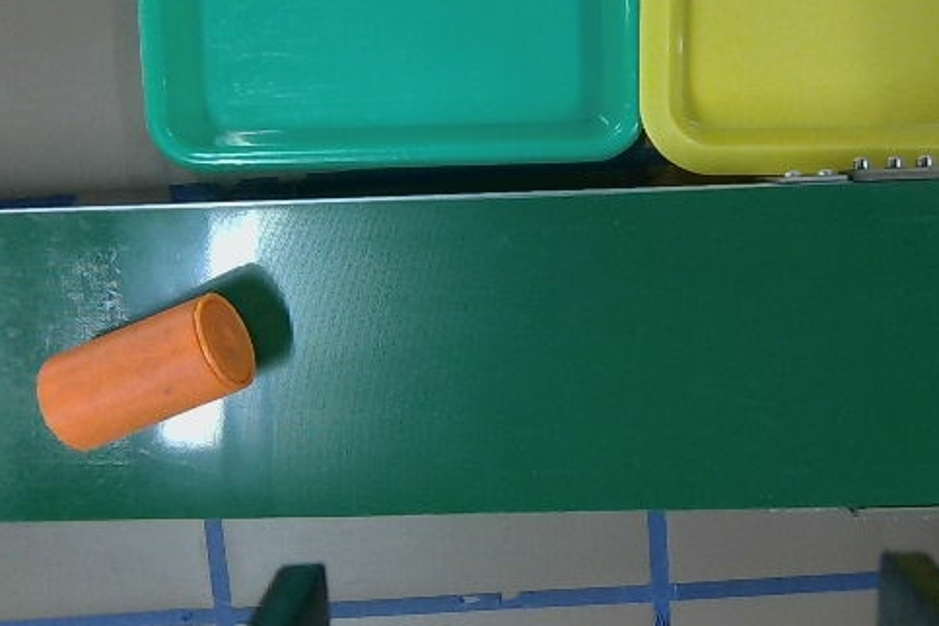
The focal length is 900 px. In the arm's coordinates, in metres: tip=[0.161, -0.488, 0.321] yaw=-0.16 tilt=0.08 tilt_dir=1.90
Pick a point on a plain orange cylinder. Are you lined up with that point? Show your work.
Plain orange cylinder: pixel (183, 358)
Where the gripper would land: (580, 356)
Offset right in the picture: about -0.173 m
Offset up in the picture: about 0.006 m
Picture right, in the arm's axes = (cos(yaw), sin(yaw)) = (cos(-0.16), sin(-0.16)) = (0.987, -0.159)
Picture up, in the arm's axes = (-sin(yaw), cos(yaw)) = (0.159, 0.987)
Move = offset right * picture right + offset up * picture up = -0.173 * (0.987, -0.159) + 0.006 * (0.159, 0.987) = (-0.170, 0.033) m
Target = tip + move = (0.161, -0.488) + (-0.170, 0.033) = (-0.009, -0.455) m
Distance to move = sqrt((-0.170)^2 + 0.033^2) = 0.173 m
Lined up (within 0.02 m)? 0.173 >= 0.02, so no
